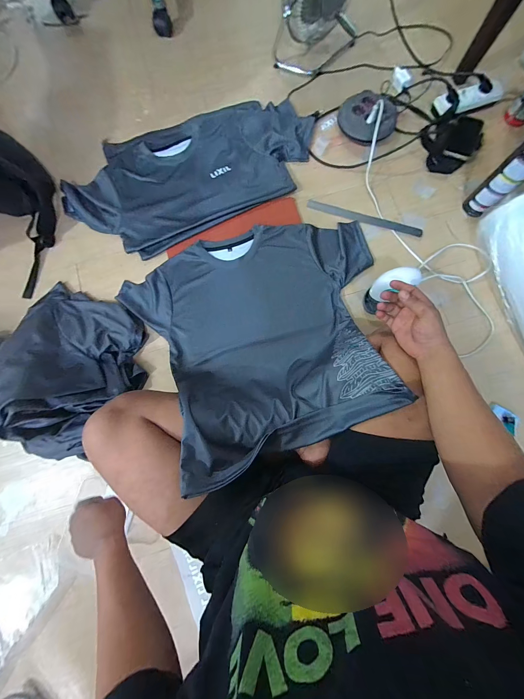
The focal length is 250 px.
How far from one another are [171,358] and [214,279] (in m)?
0.24

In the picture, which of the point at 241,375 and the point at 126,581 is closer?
the point at 126,581

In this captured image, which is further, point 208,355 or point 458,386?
point 208,355

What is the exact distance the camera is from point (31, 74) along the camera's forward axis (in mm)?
822

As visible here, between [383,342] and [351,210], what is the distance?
1.399ft

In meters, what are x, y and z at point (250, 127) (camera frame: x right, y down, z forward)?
(-0.035, -0.651, 0.741)

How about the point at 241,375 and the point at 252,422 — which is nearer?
the point at 252,422

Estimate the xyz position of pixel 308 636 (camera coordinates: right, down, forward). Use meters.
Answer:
(0.038, 0.233, 0.205)

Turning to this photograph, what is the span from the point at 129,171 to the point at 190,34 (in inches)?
22.43

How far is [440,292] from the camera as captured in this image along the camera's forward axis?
0.68 meters

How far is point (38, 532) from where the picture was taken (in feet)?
1.91

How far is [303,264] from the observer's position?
2.226ft

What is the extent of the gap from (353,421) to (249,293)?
1.355 ft

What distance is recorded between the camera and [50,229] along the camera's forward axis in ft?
2.29

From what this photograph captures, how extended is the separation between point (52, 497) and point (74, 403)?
0.856 feet

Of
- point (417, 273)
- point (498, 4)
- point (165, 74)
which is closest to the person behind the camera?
point (417, 273)

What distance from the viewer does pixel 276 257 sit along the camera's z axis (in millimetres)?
686

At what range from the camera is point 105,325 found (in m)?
0.62

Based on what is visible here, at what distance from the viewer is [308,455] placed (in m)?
0.51

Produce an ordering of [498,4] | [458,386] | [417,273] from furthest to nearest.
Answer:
[498,4], [417,273], [458,386]

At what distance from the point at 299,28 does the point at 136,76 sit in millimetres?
520

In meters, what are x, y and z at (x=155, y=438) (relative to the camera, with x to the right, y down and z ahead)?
(-0.177, 0.149, 0.420)

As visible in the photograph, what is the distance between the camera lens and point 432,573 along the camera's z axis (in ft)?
0.71
